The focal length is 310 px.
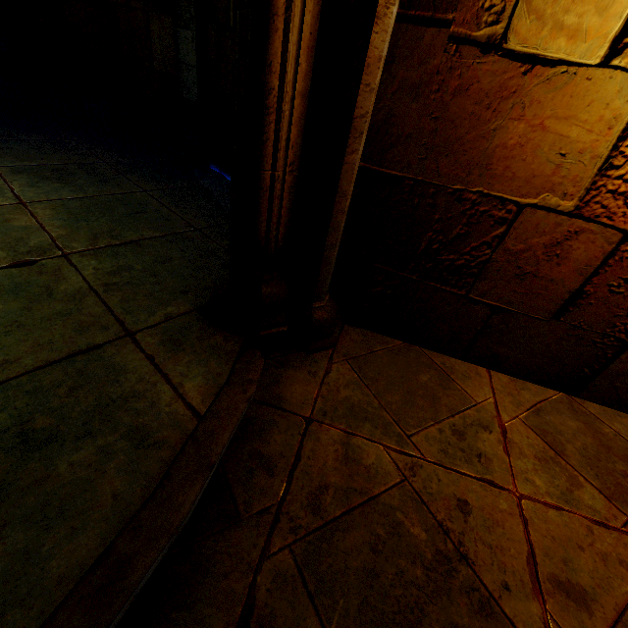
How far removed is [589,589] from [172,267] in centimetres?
306

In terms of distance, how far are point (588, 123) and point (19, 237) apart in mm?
3789

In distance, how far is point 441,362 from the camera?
233 centimetres

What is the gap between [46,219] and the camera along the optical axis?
9.20 feet

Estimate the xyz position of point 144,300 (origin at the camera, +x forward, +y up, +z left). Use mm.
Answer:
(2188, 92, 1179)

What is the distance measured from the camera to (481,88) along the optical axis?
1.50m

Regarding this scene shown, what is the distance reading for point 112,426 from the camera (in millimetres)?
1466

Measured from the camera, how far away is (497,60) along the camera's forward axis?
1.43 meters

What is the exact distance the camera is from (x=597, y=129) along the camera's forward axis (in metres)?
1.47

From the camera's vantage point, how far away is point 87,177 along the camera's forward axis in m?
3.71

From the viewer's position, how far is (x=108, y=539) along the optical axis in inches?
45.0

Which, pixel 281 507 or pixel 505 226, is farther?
pixel 505 226

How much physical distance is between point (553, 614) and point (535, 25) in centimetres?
244

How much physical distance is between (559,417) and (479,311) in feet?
2.90

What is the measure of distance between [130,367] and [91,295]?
2.48 ft

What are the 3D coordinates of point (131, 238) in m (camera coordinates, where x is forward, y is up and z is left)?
(2.80, 0.67, 1.62)

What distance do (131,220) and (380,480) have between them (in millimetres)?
3125

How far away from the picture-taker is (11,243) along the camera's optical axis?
2.43 meters

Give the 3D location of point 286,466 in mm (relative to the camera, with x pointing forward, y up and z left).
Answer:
(1527, -742, 136)

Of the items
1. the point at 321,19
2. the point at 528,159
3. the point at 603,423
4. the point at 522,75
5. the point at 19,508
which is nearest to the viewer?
the point at 19,508

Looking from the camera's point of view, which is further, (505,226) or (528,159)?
(505,226)

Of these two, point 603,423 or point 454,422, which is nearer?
point 454,422

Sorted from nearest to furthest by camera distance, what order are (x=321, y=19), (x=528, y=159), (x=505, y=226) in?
(x=321, y=19) < (x=528, y=159) < (x=505, y=226)
